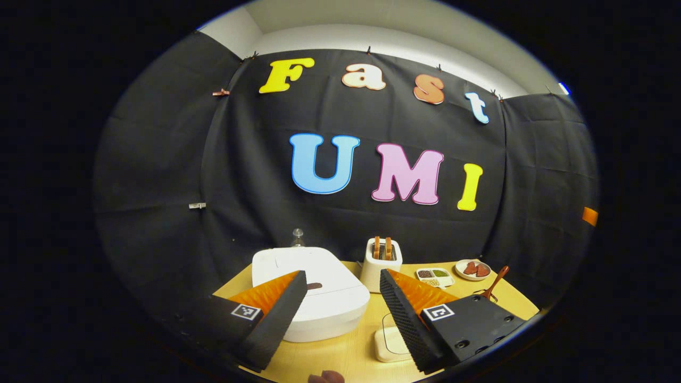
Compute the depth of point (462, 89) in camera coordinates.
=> about 67.2 centimeters
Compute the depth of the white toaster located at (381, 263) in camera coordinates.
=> about 48.3 centimeters
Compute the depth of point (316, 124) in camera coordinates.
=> about 74.9 centimeters
